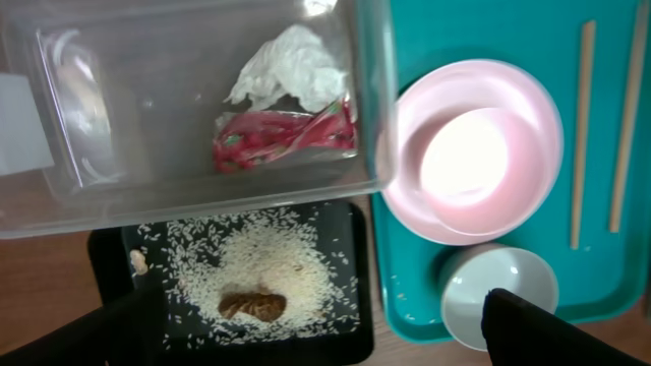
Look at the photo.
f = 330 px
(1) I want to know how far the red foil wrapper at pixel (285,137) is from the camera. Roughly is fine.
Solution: approximately 0.31 m
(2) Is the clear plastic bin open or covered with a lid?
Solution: The clear bin is open.
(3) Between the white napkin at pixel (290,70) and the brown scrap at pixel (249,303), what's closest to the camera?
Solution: the white napkin
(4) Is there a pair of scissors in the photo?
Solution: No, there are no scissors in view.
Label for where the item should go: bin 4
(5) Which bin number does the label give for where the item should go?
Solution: Bin 4
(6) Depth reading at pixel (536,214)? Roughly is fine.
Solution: approximately 0.37 m
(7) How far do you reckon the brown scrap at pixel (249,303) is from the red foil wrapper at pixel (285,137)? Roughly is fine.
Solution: approximately 0.19 m
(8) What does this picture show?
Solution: A clear plastic bin with some litter in it, a black tray scattered with white grains, and a teal tray with a pink bowl, a white cup and two thin sticks sit on a wooden surface.
